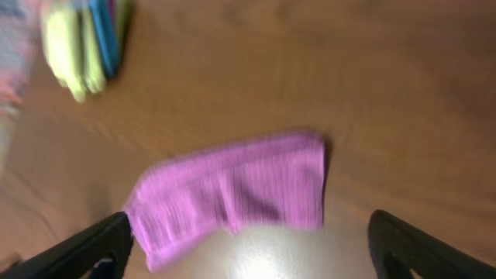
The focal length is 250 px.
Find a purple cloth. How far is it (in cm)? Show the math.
Location: (242, 185)
Endpoints: (216, 149), (238, 230)
Size in the image = √((238 - 216)² + (230 - 149)²) = 84 px
Real size ≈ 11.3 cm
Depth = focal length · real size / size in the image = 250 · 11.3 / 84 = 33.6 cm
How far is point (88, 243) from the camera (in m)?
0.071
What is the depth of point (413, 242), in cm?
7.1
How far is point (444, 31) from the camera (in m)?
0.248
